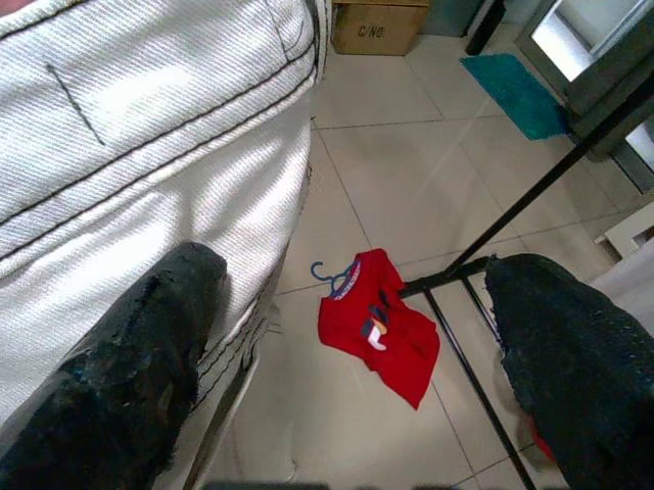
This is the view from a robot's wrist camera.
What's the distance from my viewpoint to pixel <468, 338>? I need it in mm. Somewhere near 1030 mm.
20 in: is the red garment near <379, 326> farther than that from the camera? Yes
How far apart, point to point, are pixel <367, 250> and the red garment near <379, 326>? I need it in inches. About 8.1 in.
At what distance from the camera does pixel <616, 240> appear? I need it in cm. Its depth is about 123.7 cm.
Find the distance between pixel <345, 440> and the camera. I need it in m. That's 0.864 m.
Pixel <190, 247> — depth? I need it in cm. 9.7 cm from the camera.
